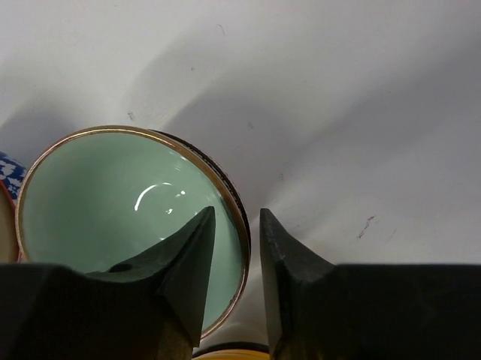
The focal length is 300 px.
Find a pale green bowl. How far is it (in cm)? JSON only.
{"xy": [110, 190], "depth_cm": 16.3}
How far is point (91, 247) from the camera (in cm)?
16.8
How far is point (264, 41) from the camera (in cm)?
18.1
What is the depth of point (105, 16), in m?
0.198
